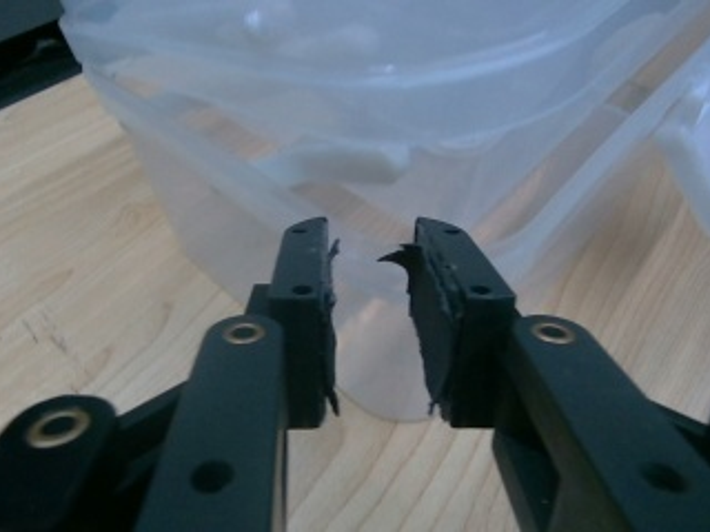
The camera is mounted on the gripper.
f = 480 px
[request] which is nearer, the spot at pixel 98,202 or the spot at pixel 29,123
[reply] the spot at pixel 98,202
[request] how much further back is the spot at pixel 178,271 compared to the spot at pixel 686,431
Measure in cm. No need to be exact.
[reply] roughly 18 centimetres
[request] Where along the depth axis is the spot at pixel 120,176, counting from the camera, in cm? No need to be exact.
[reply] roughly 29 centimetres
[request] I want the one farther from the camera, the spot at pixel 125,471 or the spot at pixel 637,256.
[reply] the spot at pixel 637,256
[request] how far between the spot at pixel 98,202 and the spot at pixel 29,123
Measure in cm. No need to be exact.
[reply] roughly 12 centimetres
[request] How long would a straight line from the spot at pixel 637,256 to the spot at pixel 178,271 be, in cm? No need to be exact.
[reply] roughly 23 centimetres
